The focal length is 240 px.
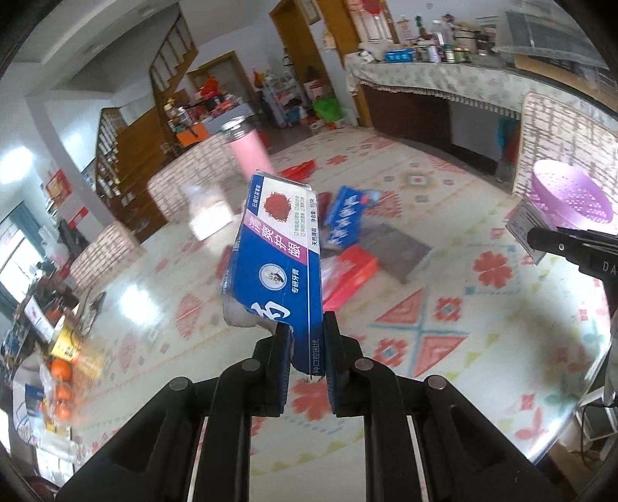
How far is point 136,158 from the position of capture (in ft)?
9.466

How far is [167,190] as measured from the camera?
0.871 metres

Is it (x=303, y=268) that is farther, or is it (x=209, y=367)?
(x=209, y=367)

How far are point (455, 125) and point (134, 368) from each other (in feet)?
7.322

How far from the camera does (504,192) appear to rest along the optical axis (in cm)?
28.6

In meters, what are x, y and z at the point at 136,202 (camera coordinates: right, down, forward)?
(-2.480, -0.790, 2.720)

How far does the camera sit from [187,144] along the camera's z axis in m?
2.188

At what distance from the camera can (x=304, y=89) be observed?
3239 millimetres

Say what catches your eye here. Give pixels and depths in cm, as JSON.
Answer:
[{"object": "white tissue pack", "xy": [207, 216], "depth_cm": 47.1}, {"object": "flattened blue toothpaste box", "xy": [284, 255], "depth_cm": 12.3}, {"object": "patterned table", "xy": [443, 321], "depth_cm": 21.5}]

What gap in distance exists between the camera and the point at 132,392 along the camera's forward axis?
0.916 ft

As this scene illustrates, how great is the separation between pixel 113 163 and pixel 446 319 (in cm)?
464.5

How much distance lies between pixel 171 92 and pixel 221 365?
509.9cm

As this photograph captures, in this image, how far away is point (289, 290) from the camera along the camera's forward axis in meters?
0.112

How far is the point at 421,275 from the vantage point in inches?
10.30

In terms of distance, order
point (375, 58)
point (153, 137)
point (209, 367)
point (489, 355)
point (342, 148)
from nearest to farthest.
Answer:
point (489, 355) → point (209, 367) → point (342, 148) → point (375, 58) → point (153, 137)

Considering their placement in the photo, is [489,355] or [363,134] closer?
[489,355]

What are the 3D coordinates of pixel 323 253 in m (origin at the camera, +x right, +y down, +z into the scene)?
(0.023, -0.005, 0.343)

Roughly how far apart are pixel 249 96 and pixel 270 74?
1041 millimetres
